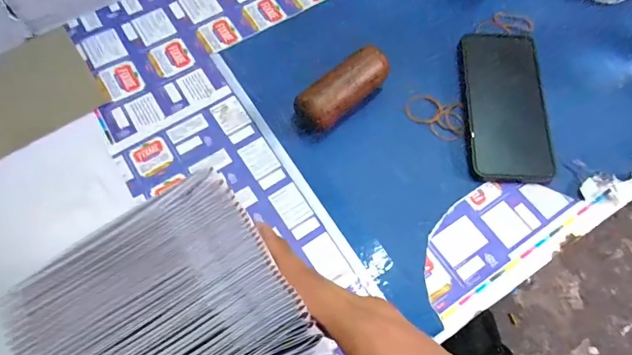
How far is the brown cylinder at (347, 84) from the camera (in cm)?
41.0
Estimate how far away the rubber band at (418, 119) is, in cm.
42.7
